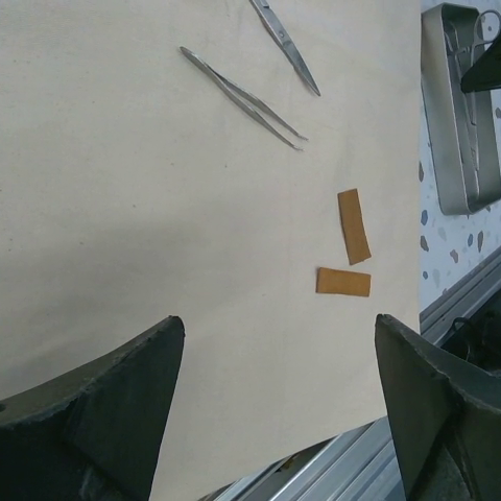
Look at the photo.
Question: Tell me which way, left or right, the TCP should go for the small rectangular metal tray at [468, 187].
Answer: right

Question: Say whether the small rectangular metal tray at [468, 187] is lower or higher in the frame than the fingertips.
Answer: higher

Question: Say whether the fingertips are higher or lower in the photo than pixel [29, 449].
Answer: higher

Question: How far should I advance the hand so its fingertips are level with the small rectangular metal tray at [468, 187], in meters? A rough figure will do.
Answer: 0.26

